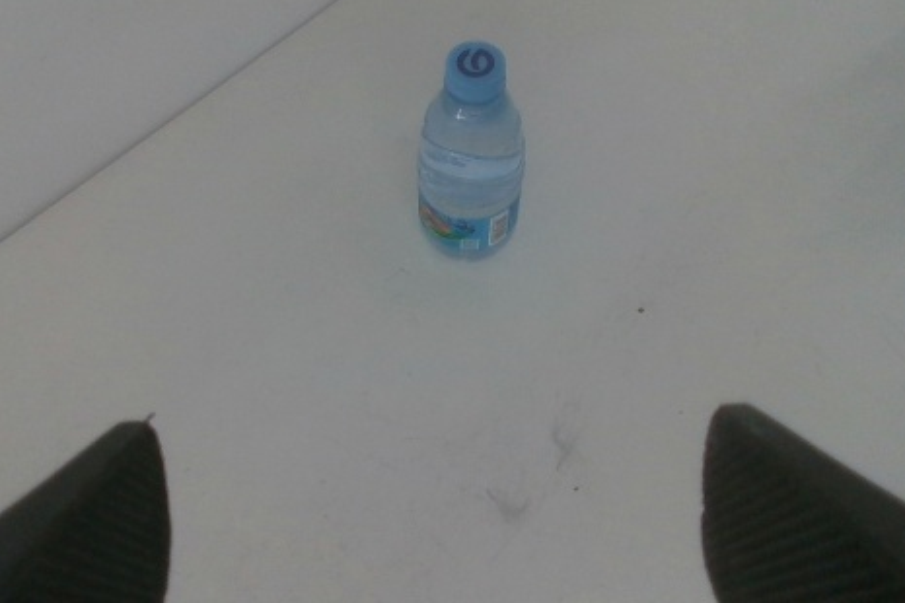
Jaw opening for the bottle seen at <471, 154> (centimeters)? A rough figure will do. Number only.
6
